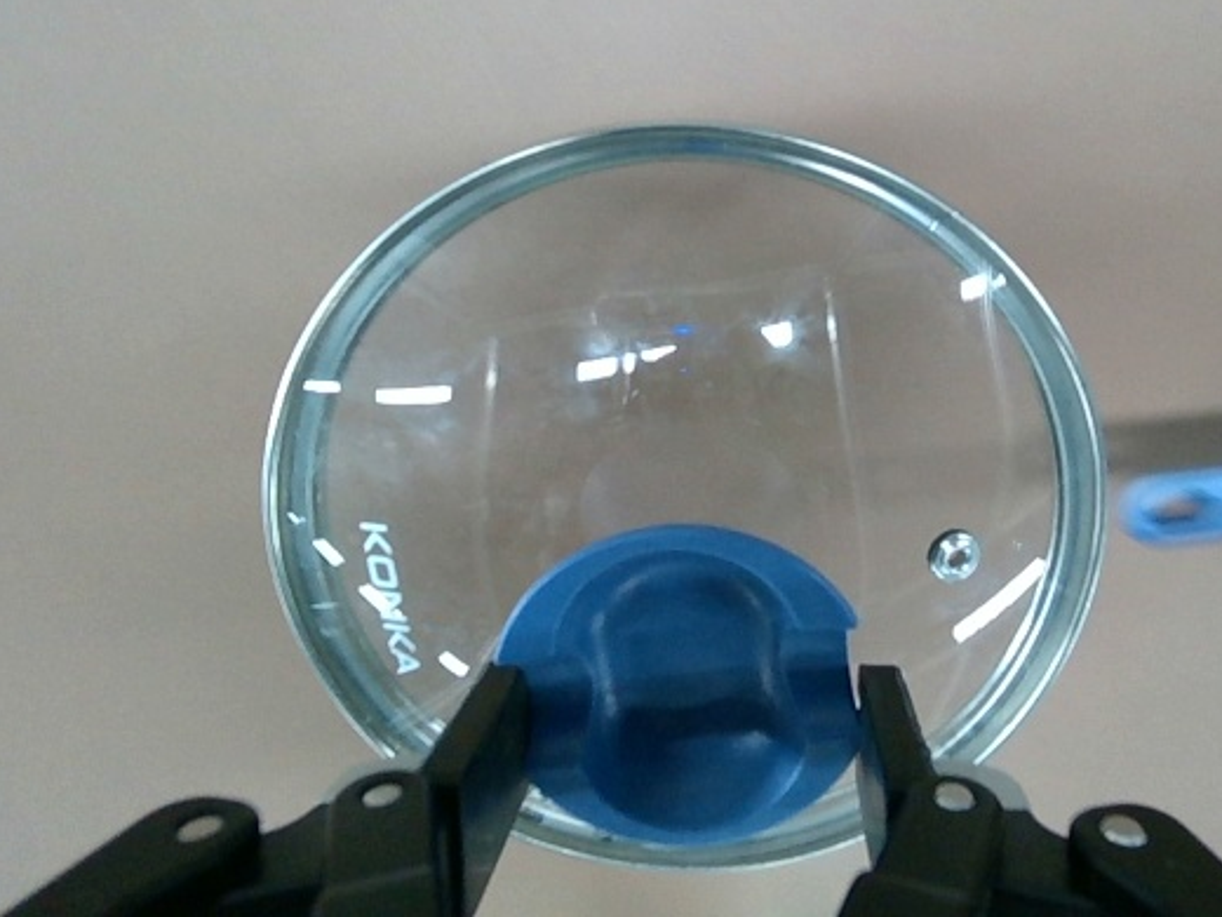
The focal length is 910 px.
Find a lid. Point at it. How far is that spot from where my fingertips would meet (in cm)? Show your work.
Where the fingertips would meet: pixel (692, 707), depth ~ 16.4 cm
Lid: pixel (447, 412), depth ~ 21.0 cm
Ahead = object depth - fingertip depth = 21.0 - 16.4 = 4.6 cm
Right of the fingertips ~ -6.0 cm
Down from the fingertips ~ -5.1 cm
Distance = sqrt(ahead**2 + right**2 + down**2) = sqrt(4.6**2 + (-6.0)**2 + (-5.1)**2) = 9.1 cm
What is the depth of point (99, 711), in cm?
46.1
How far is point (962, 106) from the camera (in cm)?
38.4
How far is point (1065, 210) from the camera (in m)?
0.404
